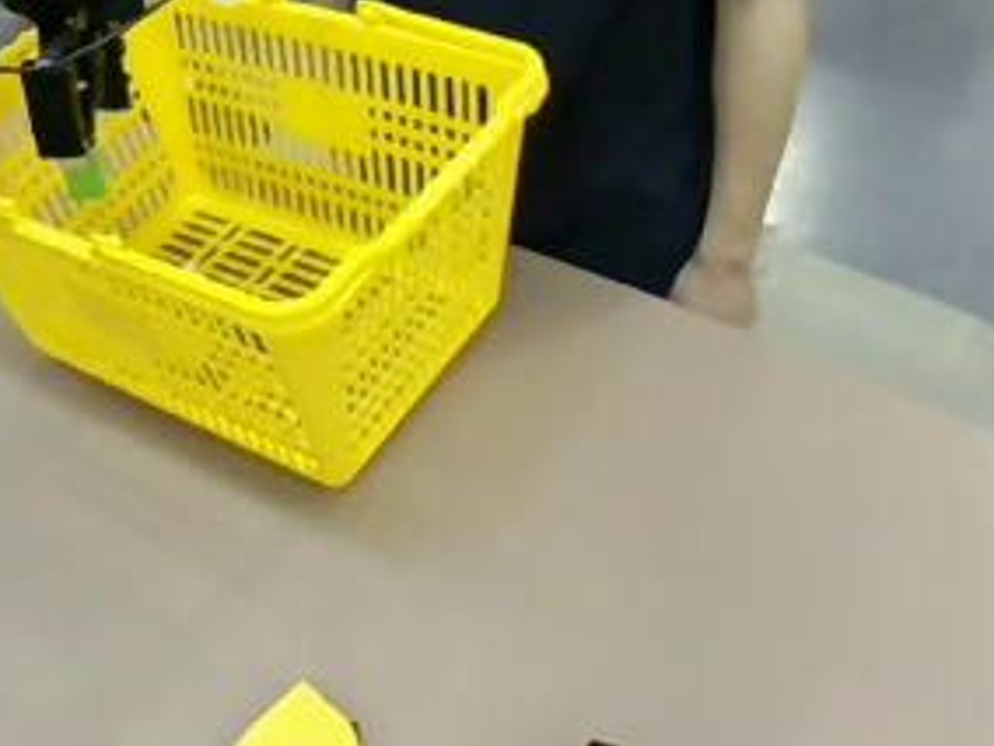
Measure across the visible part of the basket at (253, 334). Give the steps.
True span ≈ 27.4 cm
Edge pixels: (120, 386), (297, 4)
Span in the image = √((297 − 120)² + (386 − 4)²) = 421 px
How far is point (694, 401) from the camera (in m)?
0.770
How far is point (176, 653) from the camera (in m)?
0.718
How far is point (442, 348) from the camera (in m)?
0.770
